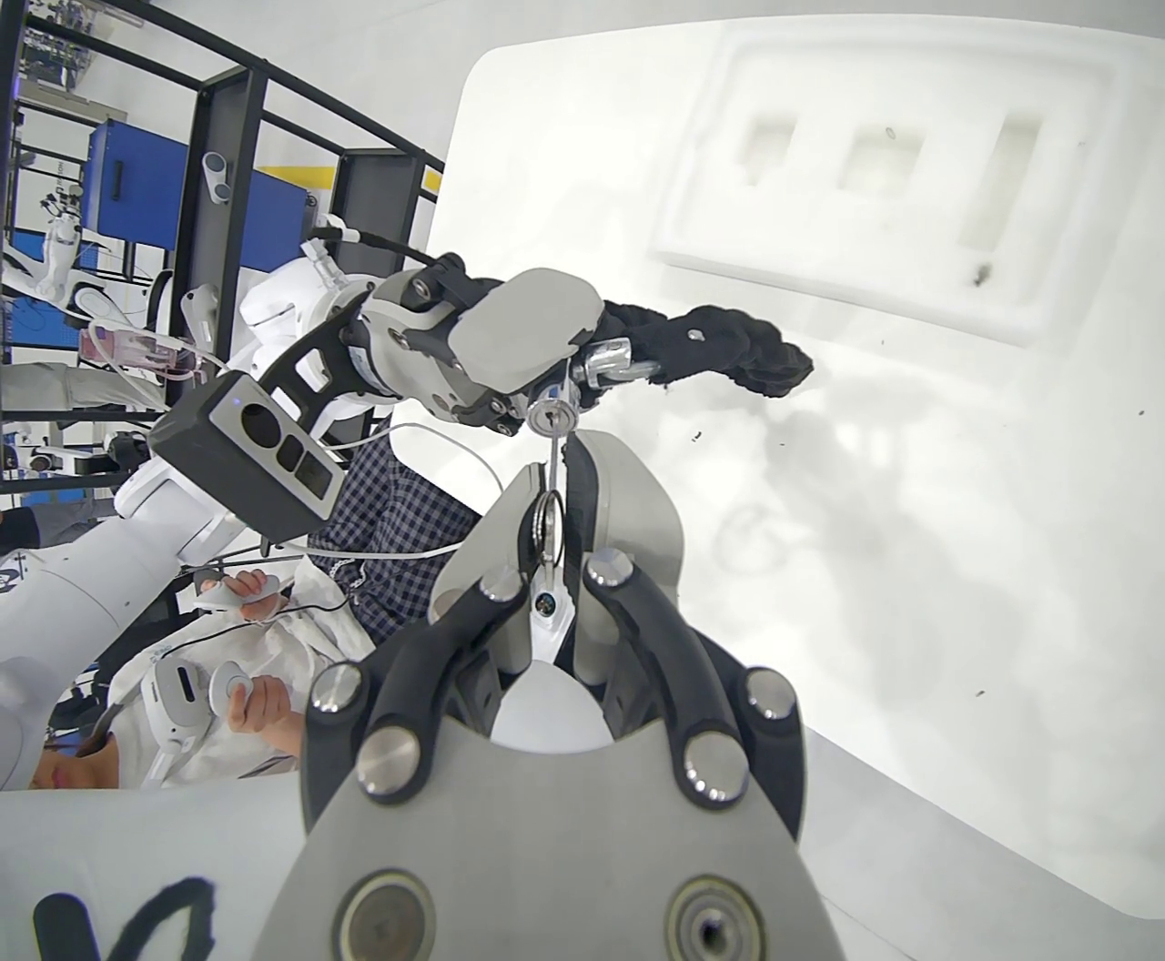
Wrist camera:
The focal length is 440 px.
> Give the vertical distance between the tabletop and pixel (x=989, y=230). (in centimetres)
About 2.4 cm
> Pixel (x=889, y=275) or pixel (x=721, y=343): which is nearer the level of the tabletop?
Pixel (x=889, y=275)
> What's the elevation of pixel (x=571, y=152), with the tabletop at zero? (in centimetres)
About 0.0 cm
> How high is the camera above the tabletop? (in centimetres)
About 43.3 cm
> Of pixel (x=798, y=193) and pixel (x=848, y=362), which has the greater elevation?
Pixel (x=798, y=193)
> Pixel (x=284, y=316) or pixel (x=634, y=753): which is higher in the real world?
Pixel (x=634, y=753)
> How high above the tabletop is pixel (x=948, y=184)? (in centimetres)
About 2.3 cm
